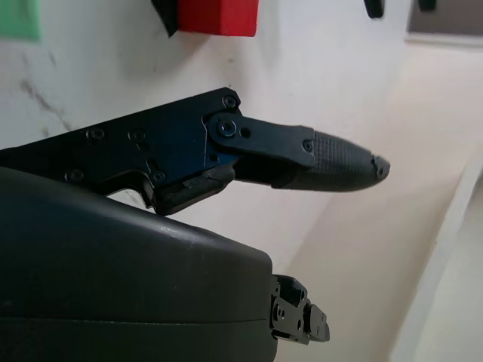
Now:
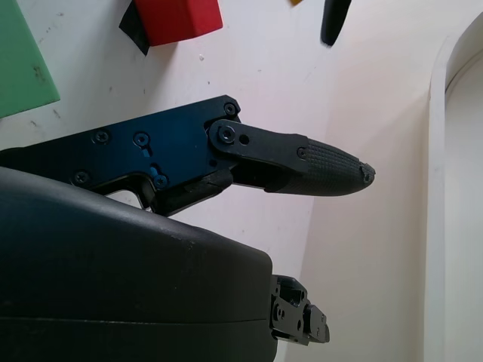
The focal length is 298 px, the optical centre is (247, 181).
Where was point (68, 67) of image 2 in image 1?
[80, 15]
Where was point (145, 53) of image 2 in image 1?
[170, 35]
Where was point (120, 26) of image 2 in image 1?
[153, 0]
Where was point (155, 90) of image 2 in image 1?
[166, 72]
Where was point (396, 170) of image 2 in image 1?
[397, 248]
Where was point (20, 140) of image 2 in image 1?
out of view
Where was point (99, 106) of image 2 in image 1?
[99, 64]
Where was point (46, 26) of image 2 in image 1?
out of view
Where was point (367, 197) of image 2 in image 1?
[357, 262]
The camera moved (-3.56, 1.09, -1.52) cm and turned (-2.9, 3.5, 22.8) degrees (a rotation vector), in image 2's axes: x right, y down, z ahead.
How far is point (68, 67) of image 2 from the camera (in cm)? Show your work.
In image 1: (80, 15)
Lens distortion: small
Without the rotation = (80, 15) rotated by (2.9, -3.5, -22.8) degrees = (-8, 75)
Parallax in x = -8 − 68 = -76 px
Pixels from centre = -8 − 247 = -255 px
Depth = (focal length × move right − pixels from centre × move ahead) ÷ parallax = (298 × (-3.56) − (-255) × (-1.52)) ÷ (-76) = (-1060.88 − 387.6) ÷ (-76) = -1448.48 ÷ (-76) = 19.1 cm
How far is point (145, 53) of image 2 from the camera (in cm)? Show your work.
In image 1: (170, 35)
Lens distortion: small
Without the rotation = (170, 35) rotated by (2.9, -3.5, -22.8) degrees = (92, 60)
Parallax in x = 92 − 145 = -53 px
Pixels from centre = 92 − 247 = -155 px
Depth = (focal length × move right − pixels from centre × move ahead) ÷ parallax = (298 × (-3.56) − (-155) × (-1.52)) ÷ (-53) = (-1060.88 − 235.6) ÷ (-53) = -1296.48 ÷ (-53) = 24.5 cm
